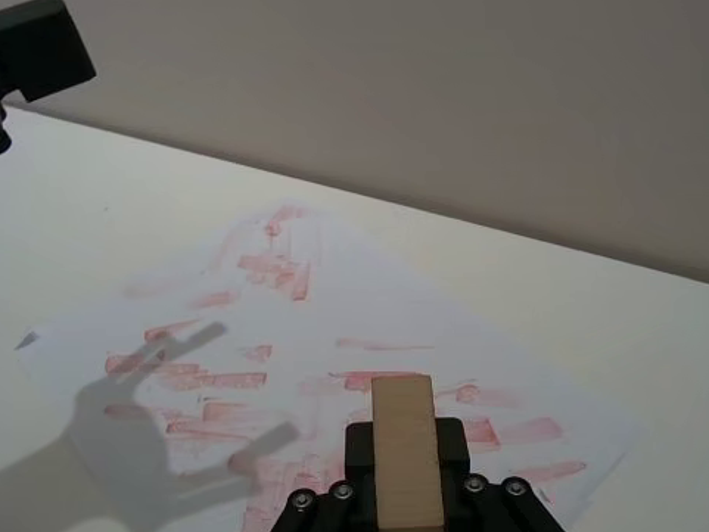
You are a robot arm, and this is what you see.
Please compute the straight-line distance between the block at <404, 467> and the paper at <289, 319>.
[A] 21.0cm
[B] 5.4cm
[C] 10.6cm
[A]
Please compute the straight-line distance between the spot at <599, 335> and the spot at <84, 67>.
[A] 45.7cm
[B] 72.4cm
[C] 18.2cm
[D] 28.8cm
[D]
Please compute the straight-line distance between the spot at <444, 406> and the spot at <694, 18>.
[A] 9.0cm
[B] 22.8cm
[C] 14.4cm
[B]
